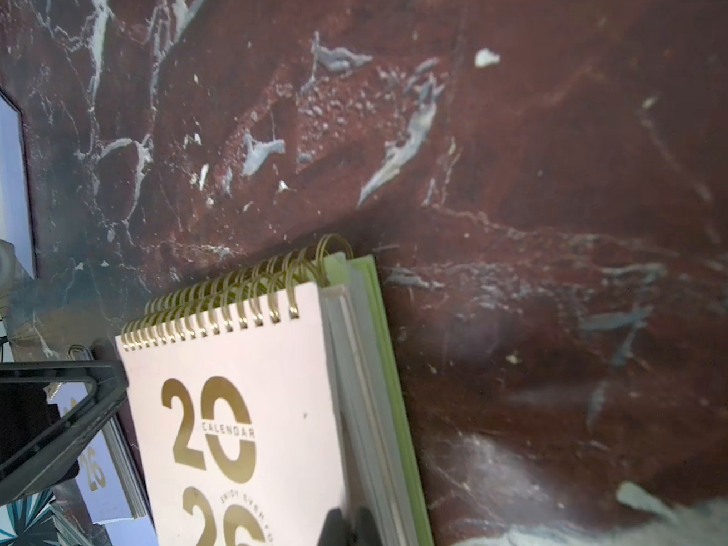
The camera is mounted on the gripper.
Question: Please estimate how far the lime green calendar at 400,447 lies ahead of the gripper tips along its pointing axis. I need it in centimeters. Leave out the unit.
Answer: 2.5

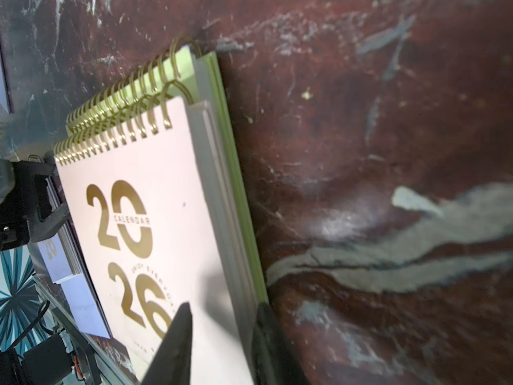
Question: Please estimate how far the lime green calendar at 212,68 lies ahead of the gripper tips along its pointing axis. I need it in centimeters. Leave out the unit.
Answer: 4.3

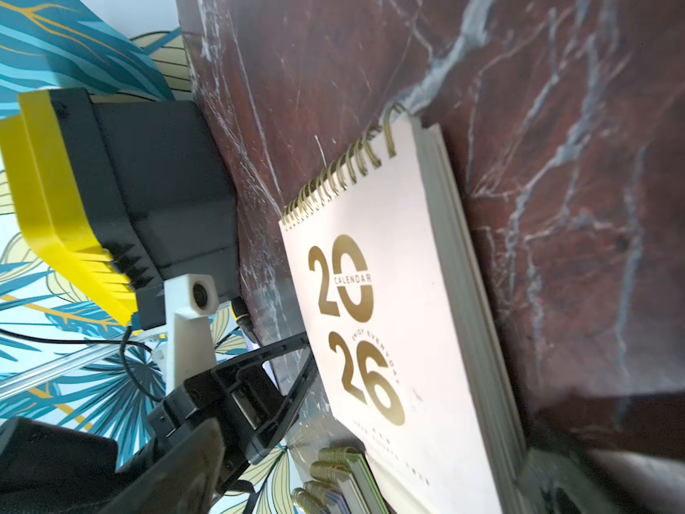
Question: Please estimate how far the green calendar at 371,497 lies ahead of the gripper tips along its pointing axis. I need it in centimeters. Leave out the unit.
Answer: 8.1

